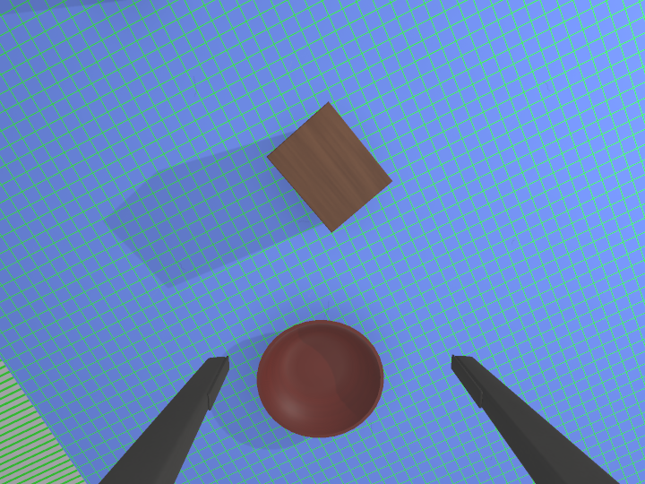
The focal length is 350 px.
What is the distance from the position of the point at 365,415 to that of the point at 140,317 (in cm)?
21.9

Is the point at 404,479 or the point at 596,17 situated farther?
the point at 404,479

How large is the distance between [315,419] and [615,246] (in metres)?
0.313

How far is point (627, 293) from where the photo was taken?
0.323m

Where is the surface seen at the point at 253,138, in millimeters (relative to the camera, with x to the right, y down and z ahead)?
(-57, -87, 293)

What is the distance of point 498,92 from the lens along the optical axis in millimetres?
292

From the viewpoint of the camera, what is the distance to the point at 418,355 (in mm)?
328

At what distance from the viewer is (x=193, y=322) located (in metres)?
0.317

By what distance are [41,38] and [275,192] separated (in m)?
0.219

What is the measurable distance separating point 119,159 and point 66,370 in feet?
0.656

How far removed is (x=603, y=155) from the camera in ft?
0.992

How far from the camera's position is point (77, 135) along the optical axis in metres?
0.290

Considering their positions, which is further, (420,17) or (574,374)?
(574,374)

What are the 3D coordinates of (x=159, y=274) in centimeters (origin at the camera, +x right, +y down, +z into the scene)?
(-14.5, 2.9, 31.0)

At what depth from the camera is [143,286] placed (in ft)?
1.021

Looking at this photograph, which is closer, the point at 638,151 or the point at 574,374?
the point at 638,151

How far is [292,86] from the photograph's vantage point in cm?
28.8
